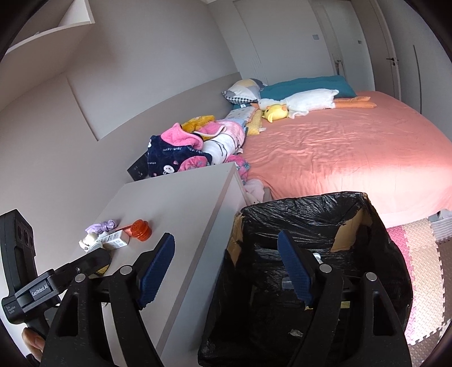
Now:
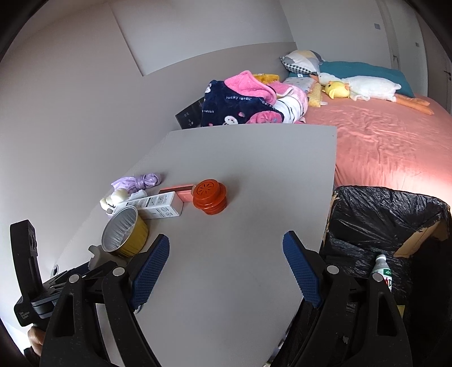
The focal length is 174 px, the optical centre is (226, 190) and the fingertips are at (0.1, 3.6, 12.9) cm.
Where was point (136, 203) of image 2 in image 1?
[102, 240]
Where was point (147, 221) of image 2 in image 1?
[110, 251]
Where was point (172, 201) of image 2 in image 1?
[121, 236]
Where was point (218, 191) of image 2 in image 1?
[143, 226]
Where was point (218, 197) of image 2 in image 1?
[144, 229]
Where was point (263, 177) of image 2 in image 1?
[173, 213]
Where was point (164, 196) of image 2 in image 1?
[117, 233]
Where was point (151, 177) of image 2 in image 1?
[110, 222]
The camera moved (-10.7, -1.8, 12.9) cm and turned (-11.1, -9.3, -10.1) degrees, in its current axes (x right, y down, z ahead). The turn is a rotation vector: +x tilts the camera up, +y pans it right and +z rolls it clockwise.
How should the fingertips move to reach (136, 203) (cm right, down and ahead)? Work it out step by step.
In image 1: (102, 240)
Lens distortion: too large to triangulate
Depth ≈ 25.4 cm
Right of the camera ≈ -14.5 cm
Down from the camera ≈ 2.2 cm
From the fingertips = (right, down, depth) − fingertips = (-14.5, 2.2, 25.4) − (0.1, 3.6, 12.9) = (-14.6, -1.4, 12.5) cm
If I closed now, would that point be between the fingertips? no
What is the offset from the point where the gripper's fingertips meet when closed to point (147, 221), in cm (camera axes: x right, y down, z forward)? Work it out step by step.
In image 1: (110, 251)
Lens distortion: too large to triangulate
Depth ≈ 25.5 cm
Right of the camera ≈ -12.6 cm
Down from the camera ≈ 5.0 cm
From the fingertips = (right, down, depth) − fingertips = (-12.6, 5.0, 25.5) − (0.1, 3.6, 12.9) = (-12.7, 1.4, 12.6) cm
If I closed now, would that point be between the fingertips? no
